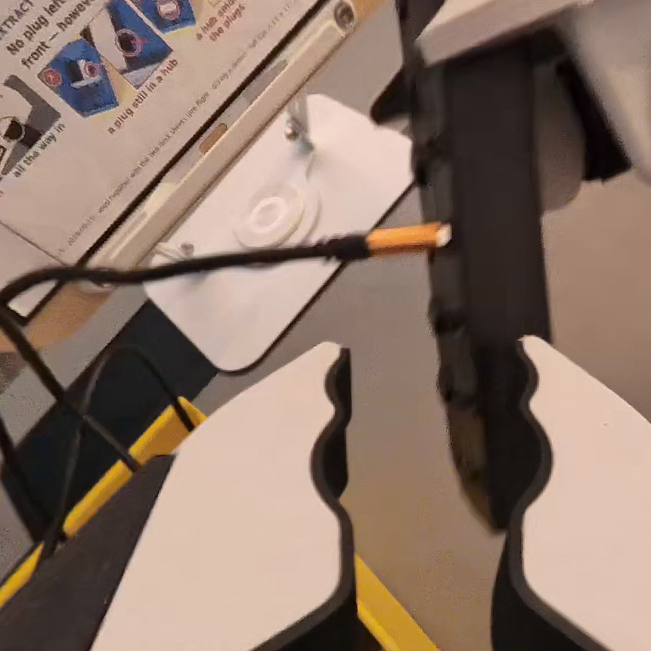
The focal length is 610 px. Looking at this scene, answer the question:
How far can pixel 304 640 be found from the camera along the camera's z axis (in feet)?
0.217

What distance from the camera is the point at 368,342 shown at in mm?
422

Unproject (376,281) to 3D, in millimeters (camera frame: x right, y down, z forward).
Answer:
(41, -30, 441)

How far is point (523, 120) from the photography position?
0.141 metres

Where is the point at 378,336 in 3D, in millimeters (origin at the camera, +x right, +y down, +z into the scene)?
(40, 8, 420)

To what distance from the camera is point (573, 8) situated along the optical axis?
0.417 ft

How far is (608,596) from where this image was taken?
64 millimetres

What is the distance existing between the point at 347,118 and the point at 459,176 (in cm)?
40.9

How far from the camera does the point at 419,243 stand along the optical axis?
0.151 meters

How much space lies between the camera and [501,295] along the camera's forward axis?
5.56 inches

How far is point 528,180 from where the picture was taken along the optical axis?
0.141 meters

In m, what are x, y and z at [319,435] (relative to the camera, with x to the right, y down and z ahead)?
(0.000, 0.018, 0.098)

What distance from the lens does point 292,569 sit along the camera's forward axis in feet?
0.242
